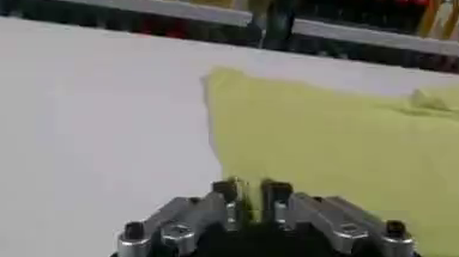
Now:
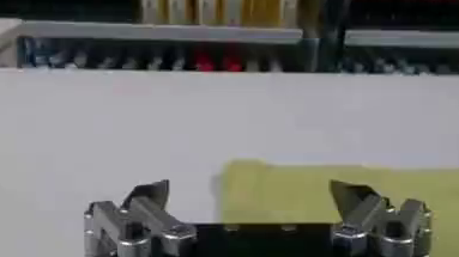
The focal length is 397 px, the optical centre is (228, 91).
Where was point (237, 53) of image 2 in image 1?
[186, 29]
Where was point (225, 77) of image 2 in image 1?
[172, 43]
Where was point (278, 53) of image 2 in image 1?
[227, 34]
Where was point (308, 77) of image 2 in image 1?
[259, 52]
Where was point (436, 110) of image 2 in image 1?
[375, 95]
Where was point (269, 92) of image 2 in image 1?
[216, 62]
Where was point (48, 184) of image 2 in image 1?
out of view
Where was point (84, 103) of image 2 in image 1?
[15, 52]
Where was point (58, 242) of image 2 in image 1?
out of view
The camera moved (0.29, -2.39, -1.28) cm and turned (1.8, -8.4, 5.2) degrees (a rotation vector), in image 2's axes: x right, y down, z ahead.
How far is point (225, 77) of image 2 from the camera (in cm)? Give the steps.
Match in image 1: (172, 43)
Lens distortion: small
With the camera's turn undone = (172, 43) rotated by (-1.8, 8.4, -5.2) degrees = (227, 59)
Parallax in y = 59 - 77 = -18 px
Pixels from centre = 59 - 91 = -32 px
Depth = (focal length * move down - pixels from centre * move ahead) / parallax = (397 * (-2.39) - (-32) * (-1.28)) / (-18) = (-948.83 - 40.96) / (-18) = -989.79 / (-18) = 55.0 cm
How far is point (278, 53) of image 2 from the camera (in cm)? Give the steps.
Match in image 1: (227, 34)
Lens distortion: small
With the camera's turn undone = (227, 34) rotated by (-1.8, 8.4, -5.2) degrees = (281, 44)
Parallax in y = 44 - 53 = -9 px, too small to triangulate
Depth by eye ≈ 127.8 cm
